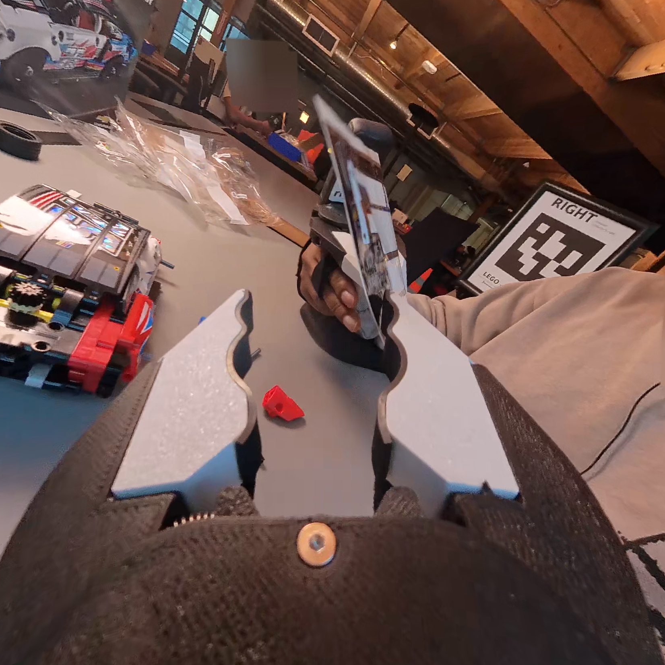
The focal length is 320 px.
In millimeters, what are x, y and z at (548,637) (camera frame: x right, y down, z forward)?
(27, 39, 44)

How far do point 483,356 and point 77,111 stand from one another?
0.75 metres

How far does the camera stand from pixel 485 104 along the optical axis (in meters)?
4.94

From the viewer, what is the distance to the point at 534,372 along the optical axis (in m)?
0.36

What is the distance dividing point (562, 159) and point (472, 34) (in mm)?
1888

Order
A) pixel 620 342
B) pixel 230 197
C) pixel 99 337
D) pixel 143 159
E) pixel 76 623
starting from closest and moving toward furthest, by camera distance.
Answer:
pixel 76 623 → pixel 99 337 → pixel 620 342 → pixel 143 159 → pixel 230 197

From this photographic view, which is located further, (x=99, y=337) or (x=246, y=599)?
(x=99, y=337)

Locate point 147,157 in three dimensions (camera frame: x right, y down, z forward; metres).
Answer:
(-0.303, -0.285, 0.506)

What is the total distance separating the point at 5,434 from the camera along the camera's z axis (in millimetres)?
155

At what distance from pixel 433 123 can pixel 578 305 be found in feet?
13.26

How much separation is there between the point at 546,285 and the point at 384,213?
0.36 m

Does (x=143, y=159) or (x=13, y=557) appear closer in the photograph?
(x=13, y=557)

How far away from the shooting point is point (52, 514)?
5.6 centimetres

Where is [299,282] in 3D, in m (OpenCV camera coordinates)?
(-0.041, -0.061, 0.386)

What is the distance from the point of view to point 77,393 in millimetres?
190

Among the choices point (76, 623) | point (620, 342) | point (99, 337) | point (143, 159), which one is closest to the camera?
point (76, 623)

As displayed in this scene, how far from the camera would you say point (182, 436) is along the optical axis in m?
0.07

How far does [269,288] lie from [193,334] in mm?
391

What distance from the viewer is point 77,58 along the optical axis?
46.8cm

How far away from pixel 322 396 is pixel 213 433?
0.28 metres

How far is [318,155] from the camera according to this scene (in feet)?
14.40

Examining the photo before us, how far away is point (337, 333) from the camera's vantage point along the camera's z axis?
1.464 feet

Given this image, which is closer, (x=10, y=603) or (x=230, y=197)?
(x=10, y=603)
